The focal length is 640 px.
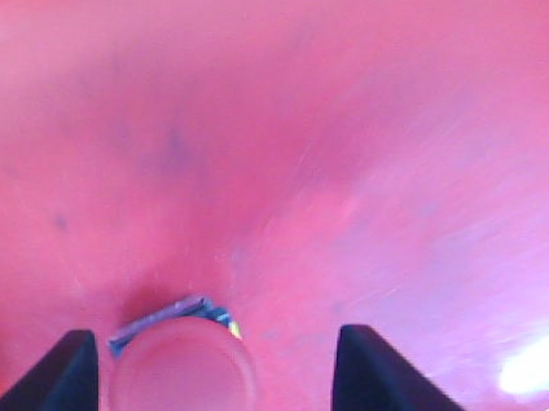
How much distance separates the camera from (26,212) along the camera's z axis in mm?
237

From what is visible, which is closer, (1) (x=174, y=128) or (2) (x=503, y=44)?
(1) (x=174, y=128)

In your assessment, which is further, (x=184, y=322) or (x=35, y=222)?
(x=35, y=222)

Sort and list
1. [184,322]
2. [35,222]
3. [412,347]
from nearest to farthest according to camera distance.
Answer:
1. [184,322]
2. [35,222]
3. [412,347]

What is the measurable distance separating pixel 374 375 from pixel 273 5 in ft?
0.642

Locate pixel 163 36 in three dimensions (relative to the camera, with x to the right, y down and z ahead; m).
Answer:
(-0.044, -0.067, 0.252)

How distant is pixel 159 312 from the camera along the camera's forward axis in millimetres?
241

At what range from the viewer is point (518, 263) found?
272 mm

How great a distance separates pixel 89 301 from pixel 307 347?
86 millimetres

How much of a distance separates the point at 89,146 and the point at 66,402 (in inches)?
6.52

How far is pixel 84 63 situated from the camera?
0.246m

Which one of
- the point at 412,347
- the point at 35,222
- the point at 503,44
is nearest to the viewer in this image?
the point at 35,222

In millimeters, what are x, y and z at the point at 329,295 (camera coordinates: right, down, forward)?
(22, 36, 256)

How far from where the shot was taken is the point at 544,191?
27.7 centimetres

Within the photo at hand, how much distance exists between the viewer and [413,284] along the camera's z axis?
26.3 centimetres

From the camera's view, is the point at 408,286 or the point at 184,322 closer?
the point at 184,322

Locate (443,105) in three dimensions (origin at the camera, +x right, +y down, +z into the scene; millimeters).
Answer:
(69, -41, 272)

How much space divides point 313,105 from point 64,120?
99 mm

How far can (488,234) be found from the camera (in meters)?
0.270

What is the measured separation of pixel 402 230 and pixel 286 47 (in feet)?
0.288

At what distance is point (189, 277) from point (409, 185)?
0.316 ft

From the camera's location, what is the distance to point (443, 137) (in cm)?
27.0

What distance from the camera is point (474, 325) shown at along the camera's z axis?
0.266 m
